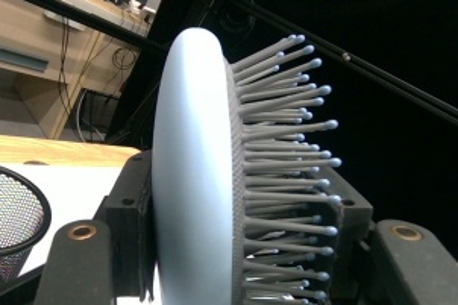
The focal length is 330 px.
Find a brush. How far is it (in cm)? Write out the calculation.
Pixel: (247, 213)
Edges: (152, 184), (328, 184)
Size in pixels = 328 - 152 = 176 px
Actual size ≈ 4.5 cm
Distance from the camera = focal length * actual size / size in pixels = 330 * 4.5 / 176 = 8.4 cm
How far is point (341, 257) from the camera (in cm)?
8.1
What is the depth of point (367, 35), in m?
1.09
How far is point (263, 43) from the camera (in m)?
1.36
